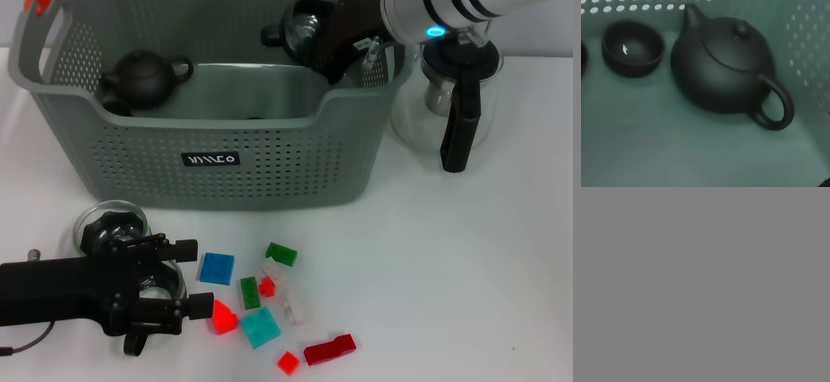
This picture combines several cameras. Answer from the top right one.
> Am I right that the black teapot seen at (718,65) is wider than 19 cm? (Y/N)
N
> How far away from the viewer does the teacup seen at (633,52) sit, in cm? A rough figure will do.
40 cm
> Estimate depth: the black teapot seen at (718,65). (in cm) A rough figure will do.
38 cm
